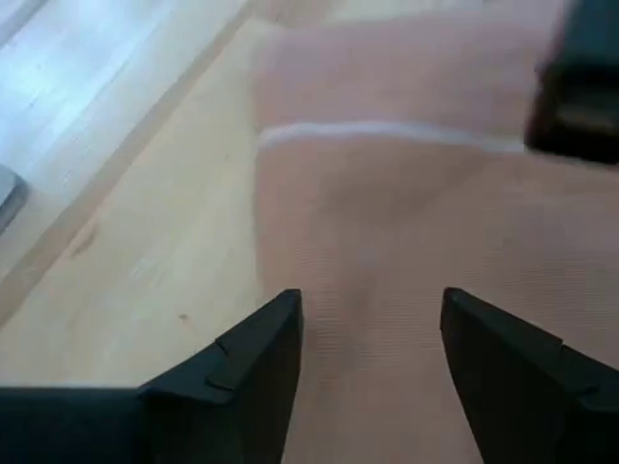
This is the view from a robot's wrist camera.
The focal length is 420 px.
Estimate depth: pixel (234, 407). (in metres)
About 0.057m
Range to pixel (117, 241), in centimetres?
About 18.1cm
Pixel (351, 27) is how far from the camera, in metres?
About 0.219m
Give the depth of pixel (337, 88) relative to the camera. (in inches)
About 8.0in
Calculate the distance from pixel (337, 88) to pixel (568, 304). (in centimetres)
About 13.9cm
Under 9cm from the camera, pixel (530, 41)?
No
